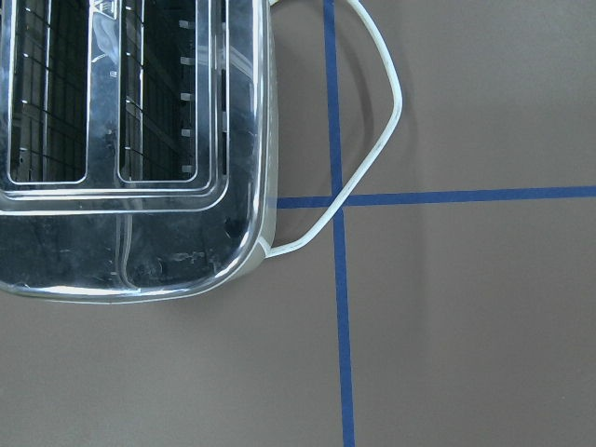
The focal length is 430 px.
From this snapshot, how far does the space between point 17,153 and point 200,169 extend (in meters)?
0.098

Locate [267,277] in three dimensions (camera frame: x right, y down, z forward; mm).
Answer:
(-28, 48, 392)

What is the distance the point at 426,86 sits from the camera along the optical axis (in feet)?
1.322

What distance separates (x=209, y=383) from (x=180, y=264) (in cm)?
21.6

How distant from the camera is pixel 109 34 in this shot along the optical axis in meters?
0.218

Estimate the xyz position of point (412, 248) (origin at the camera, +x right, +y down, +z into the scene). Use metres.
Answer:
(0.104, 0.021, 0.393)

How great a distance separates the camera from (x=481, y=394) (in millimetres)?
384

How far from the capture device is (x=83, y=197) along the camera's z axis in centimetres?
21.0

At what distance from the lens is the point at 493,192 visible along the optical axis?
1.299 feet

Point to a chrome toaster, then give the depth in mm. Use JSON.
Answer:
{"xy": [131, 140], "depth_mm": 231}

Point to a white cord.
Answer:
[372, 158]

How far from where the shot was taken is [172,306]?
0.391 metres

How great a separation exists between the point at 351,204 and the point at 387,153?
0.058 m

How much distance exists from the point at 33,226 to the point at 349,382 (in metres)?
0.284

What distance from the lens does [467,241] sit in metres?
0.393

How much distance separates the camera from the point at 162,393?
1.265 ft

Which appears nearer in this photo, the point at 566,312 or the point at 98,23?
the point at 98,23
